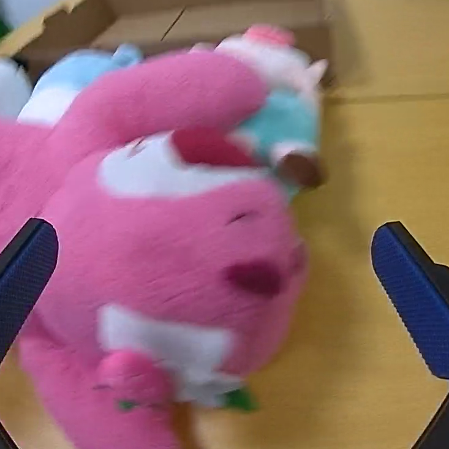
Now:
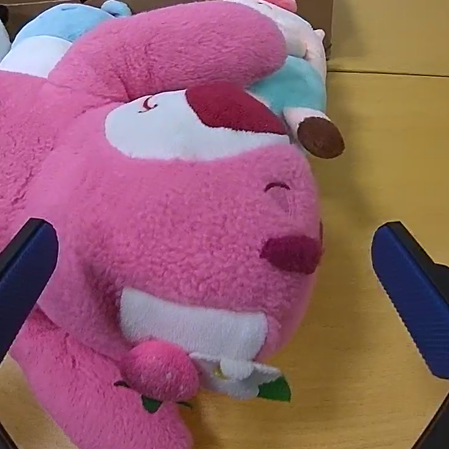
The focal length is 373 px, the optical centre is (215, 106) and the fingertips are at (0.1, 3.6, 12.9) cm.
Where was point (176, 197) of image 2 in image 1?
[152, 227]
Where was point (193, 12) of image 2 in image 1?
[178, 63]
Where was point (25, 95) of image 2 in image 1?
[35, 142]
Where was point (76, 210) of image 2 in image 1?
[71, 239]
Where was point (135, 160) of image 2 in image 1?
[120, 198]
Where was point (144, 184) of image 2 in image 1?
[126, 217]
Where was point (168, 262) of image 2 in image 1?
[141, 282]
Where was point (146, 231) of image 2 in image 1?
[125, 256]
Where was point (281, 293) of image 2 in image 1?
[247, 310]
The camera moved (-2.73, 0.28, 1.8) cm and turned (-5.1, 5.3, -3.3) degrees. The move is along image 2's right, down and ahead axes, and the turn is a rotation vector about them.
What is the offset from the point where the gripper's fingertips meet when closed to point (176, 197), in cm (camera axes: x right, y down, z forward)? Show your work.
Same point in image 1: (152, 227)
Lens distortion: small
Without the rotation = (152, 227) rotated by (5.1, -5.3, 3.3) degrees = (112, 189)
Parallax in x = 112 - 176 = -64 px
Pixels from centre = 112 - 215 = -103 px
Depth = (focal length × move right - pixels from centre × move ahead) / parallax = (373 × (-2.73) - (-103) × 1.8) / (-64) = (-1018.29 - (-185.4)) / (-64) = -832.89 / (-64) = 13.0 cm
Right of the camera = (x - centre x) × depth / focal length = (176 - 215) × 13.0 / 373 = -1.4 cm
Down from the camera = (y - centre y) × depth / focal length = (197 - 106) × 13.0 / 373 = 3.2 cm
Offset = (right, down, depth) - fingertips = (-1.4, 3.2, 13.0) - (0.1, 3.6, 12.9) = (-1.5, -0.4, 0.1) cm
Between the fingers? yes
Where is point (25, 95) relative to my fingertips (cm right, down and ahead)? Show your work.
Same point in image 1: (35, 142)
Lens distortion: large, but it mostly cancels out here
Without the rotation = (35, 142) rotated by (5.1, -5.3, 3.3) degrees = (-10, 98)
Parallax in x = -10 - 25 = -35 px
Pixels from centre = -10 - 215 = -225 px
Depth = (focal length × move right - pixels from centre × move ahead) / parallax = (373 × (-2.73) - (-225) × 1.8) / (-35) = (-1018.29 - (-405)) / (-35) = -613.29 / (-35) = 17.5 cm
Right of the camera ≈ -9.8 cm
Down from the camera ≈ -0.5 cm
Offset = (right, down, depth) - fingertips = (-9.8, -0.5, 17.5) - (0.1, 3.6, 12.9) = (-9.9, -4.1, 4.6) cm
Between the fingers? no
